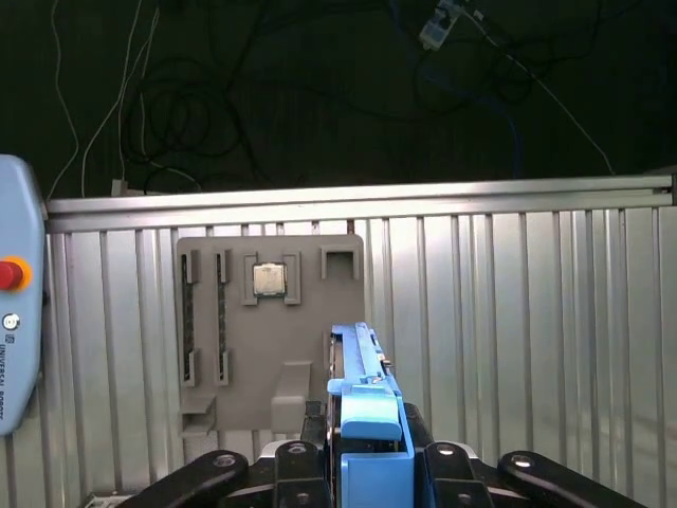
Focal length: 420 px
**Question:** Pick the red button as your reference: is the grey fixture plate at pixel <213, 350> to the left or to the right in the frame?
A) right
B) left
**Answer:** A

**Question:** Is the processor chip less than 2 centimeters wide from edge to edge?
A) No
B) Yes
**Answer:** A

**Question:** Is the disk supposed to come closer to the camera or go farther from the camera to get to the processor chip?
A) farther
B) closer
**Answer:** A

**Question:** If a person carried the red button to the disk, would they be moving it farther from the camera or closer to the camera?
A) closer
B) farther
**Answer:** A

